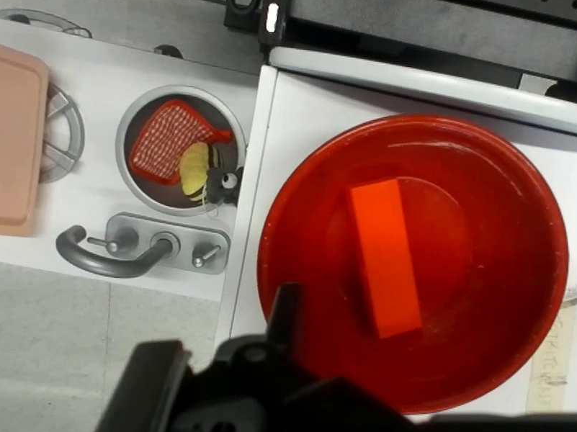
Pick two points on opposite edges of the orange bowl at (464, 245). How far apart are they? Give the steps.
Physical size ≈ 15.5 cm
Opposite edges: (276, 196), (553, 320)
Size in pixels = √((553 − 276)² + (320 − 196)²) = 303 px
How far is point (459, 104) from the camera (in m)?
0.28
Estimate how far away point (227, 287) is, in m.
0.32
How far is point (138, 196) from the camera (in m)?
0.68
